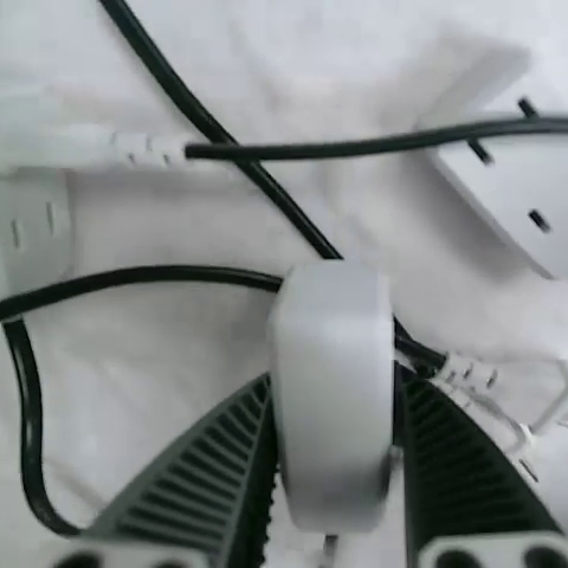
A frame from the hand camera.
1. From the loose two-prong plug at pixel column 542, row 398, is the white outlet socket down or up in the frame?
up
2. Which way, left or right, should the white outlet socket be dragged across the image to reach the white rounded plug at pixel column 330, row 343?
left
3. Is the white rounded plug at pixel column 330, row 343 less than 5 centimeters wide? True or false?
true
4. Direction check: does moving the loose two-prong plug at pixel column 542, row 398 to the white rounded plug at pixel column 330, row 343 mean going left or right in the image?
left
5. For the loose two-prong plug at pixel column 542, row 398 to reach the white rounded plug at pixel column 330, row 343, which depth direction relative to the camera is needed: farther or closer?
closer
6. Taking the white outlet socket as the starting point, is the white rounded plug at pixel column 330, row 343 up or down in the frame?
down
